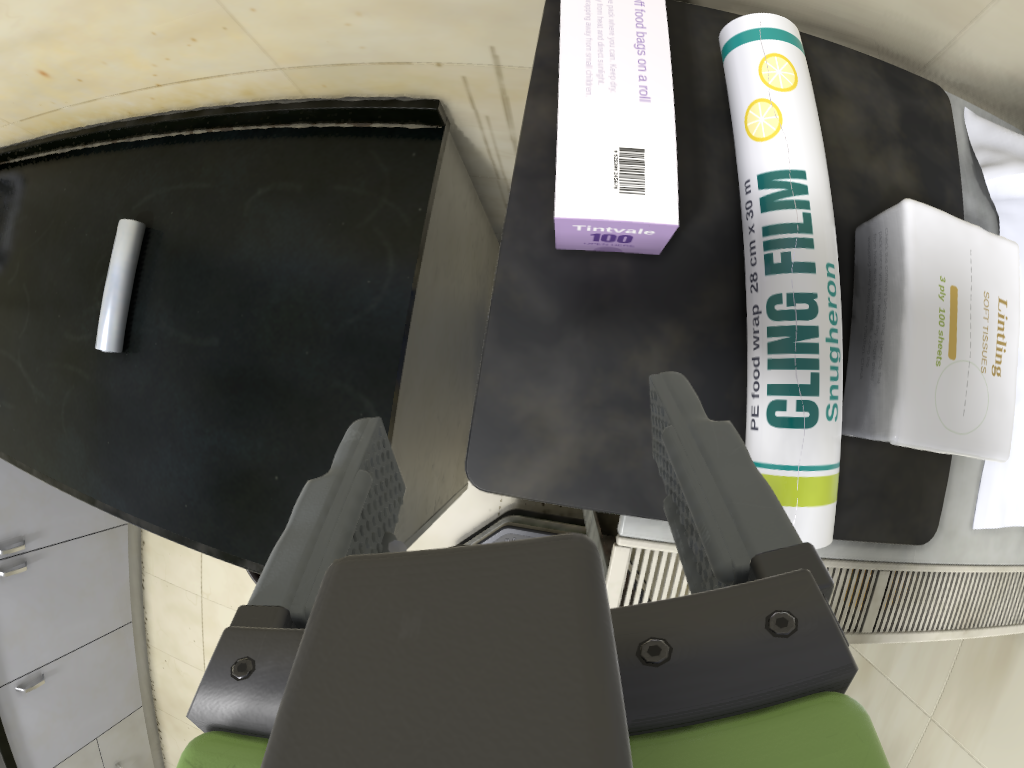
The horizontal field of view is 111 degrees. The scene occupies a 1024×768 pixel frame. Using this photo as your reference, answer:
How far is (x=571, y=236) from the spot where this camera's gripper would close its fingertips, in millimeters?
141

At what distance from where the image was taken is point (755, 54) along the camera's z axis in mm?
235

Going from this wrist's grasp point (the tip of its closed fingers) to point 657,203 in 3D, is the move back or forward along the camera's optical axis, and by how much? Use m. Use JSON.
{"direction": "forward", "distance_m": 0.073}

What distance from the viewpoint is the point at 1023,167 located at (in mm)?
216

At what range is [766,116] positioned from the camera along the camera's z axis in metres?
0.235

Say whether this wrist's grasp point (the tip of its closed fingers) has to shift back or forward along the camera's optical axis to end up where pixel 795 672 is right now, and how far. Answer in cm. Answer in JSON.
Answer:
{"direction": "back", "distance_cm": 10.5}

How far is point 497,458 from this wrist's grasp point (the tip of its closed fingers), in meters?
0.136

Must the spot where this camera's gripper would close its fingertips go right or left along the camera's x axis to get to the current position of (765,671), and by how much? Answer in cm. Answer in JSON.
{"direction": "right", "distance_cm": 2.9}

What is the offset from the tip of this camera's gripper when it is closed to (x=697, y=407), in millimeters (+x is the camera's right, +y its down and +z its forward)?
(44, -10, -30)

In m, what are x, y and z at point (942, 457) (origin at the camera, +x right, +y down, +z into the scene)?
(0.281, 0.048, 0.263)

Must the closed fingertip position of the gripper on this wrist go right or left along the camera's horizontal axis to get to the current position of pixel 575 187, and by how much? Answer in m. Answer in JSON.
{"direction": "right", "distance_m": 0.027}

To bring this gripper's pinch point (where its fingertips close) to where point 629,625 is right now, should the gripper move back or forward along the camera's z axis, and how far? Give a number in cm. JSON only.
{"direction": "back", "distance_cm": 9.2}

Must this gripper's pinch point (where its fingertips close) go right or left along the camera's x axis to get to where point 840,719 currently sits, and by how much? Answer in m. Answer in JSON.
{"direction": "right", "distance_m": 0.035}

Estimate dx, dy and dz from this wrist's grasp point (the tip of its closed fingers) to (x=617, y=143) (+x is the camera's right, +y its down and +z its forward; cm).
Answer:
(4.8, -13.1, 7.5)

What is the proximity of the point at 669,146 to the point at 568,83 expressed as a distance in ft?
0.197

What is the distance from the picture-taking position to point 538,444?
0.946 feet

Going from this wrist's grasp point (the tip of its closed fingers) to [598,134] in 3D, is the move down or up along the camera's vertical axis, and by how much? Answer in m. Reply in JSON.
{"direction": "up", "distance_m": 0.136}

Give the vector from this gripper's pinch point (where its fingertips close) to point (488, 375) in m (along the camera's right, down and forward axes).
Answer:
(-0.015, -0.020, 0.134)

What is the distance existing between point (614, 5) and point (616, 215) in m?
0.129

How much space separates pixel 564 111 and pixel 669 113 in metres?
0.052
